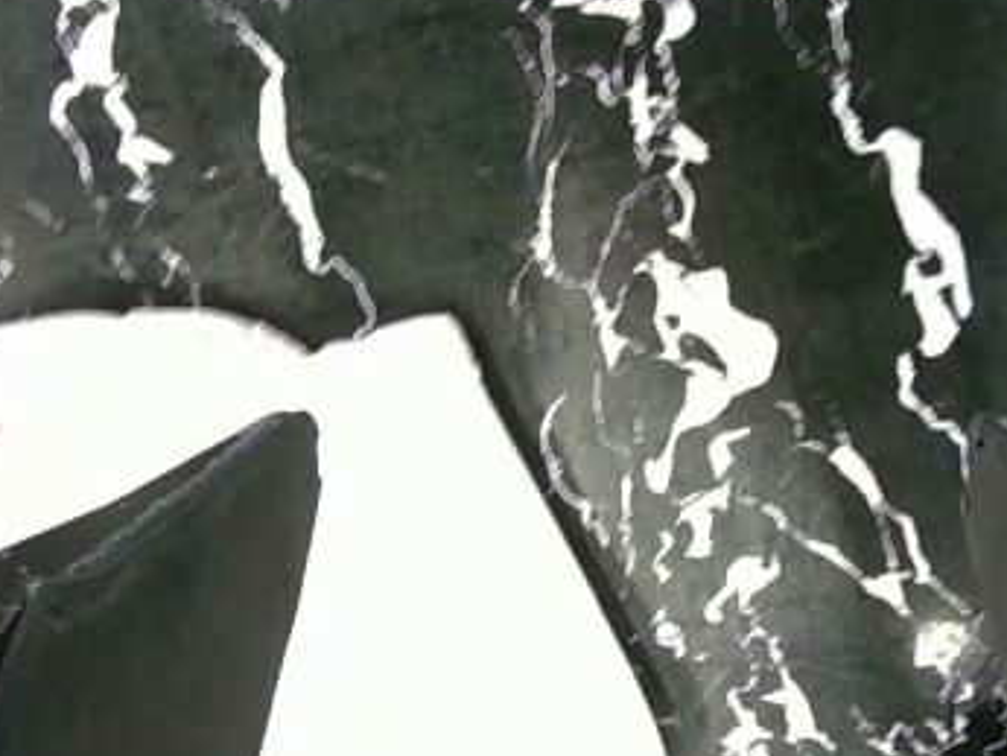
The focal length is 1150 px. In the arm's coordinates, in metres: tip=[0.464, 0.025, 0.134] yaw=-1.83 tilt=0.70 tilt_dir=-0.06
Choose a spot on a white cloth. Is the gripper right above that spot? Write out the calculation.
White cloth: pixel (462, 737)
Spot straight below the gripper: (723, 282)
Offset right in the picture ≈ -0.071 m
Offset up in the picture ≈ -0.126 m
Picture right, in the arm's axes = (cos(yaw), sin(yaw)) = (cos(-1.83), sin(-1.83)) = (-0.256, -0.967)
Picture up, in the arm's axes = (-sin(yaw), cos(yaw)) = (0.967, -0.256)
Move = offset right · picture right + offset up · picture up = -0.071 · (-0.256, -0.967) + (-0.126) · (0.967, -0.256) = (-0.104, 0.101) m
Goal = tip + move = (0.464, 0.025) + (-0.104, 0.101) = (0.360, 0.126) m
Length of the move = √((-0.104)² + 0.101²) = 0.145 m
Lined up (within 0.02 m)? 0.145 ≥ 0.02, so no
